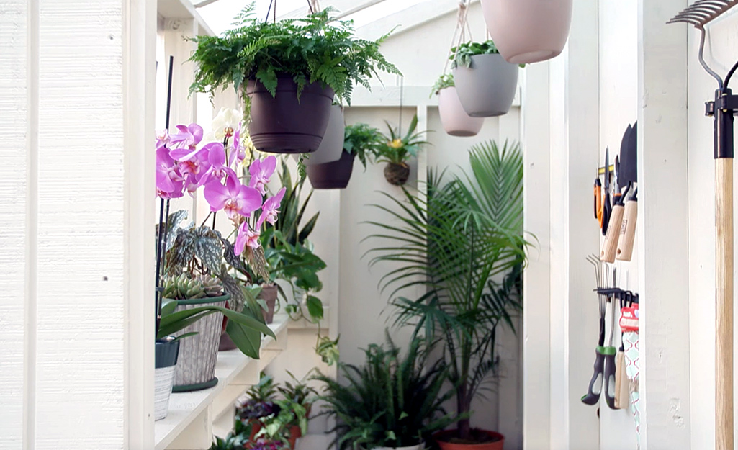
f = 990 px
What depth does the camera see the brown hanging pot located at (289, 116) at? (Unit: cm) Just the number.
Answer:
253.5
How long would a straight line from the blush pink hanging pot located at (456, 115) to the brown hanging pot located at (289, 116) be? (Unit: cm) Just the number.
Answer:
120.1
